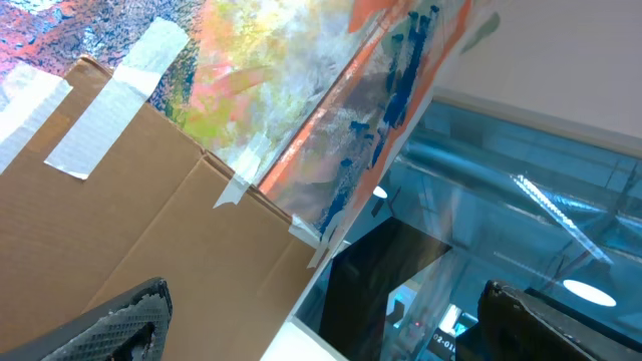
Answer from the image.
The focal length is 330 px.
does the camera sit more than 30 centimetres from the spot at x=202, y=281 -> Yes
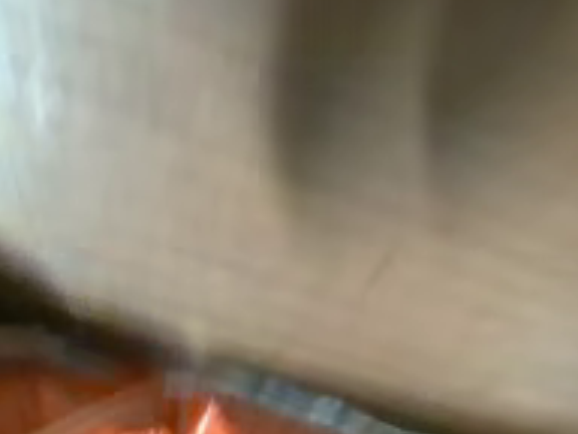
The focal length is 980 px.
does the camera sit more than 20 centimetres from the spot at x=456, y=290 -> No
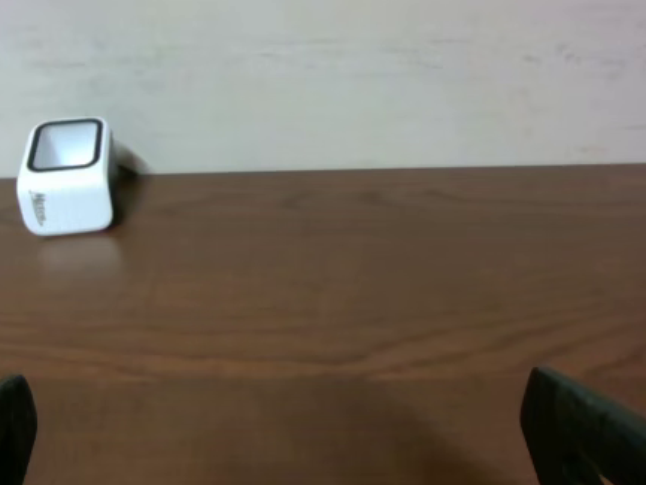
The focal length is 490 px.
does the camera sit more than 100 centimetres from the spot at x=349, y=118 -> No
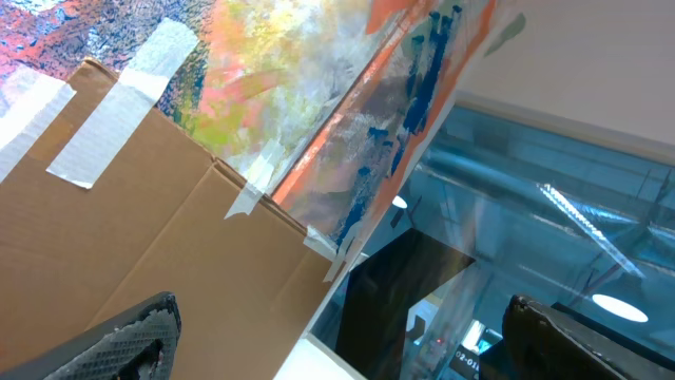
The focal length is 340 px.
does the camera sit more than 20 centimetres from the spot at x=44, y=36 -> Yes
